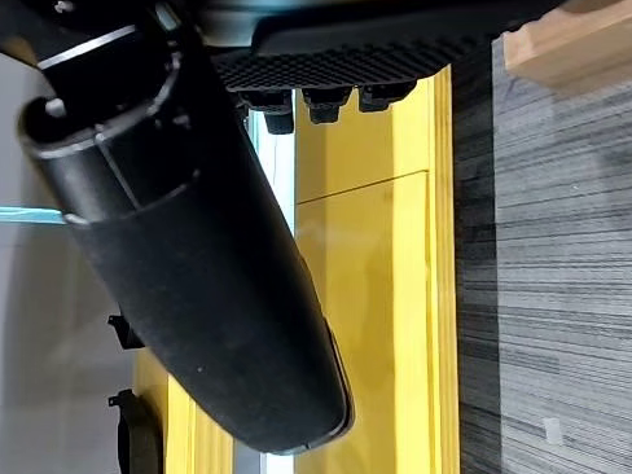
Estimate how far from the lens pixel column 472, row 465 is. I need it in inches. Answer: 31.1 in
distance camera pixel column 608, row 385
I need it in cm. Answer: 61.5 cm
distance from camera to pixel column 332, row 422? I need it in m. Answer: 0.106 m
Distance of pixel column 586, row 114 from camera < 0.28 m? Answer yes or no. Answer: no
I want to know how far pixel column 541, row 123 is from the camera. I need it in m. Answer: 0.714 m
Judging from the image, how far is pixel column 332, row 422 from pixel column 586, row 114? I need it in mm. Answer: 737 mm
